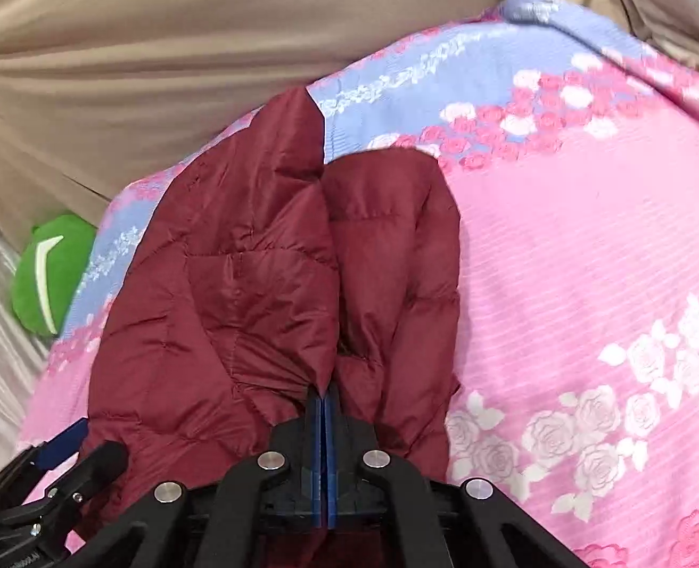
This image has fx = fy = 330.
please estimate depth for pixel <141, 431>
12.2 centimeters
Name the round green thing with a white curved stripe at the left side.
Looks like a tennis-ball-style cushion or ball
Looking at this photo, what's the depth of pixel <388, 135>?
35.3 centimeters
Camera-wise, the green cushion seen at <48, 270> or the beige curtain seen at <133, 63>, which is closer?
the beige curtain
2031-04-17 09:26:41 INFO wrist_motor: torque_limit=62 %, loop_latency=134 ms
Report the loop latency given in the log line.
134 ms
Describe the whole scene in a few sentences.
A dark red quilted garment lies folded on a pink and blue cloth printed with roses, with black gripper parts reaching in from the bottom edge. Beige fabric hangs behind the cloth, and a round green object with a white stripe sits at the left.
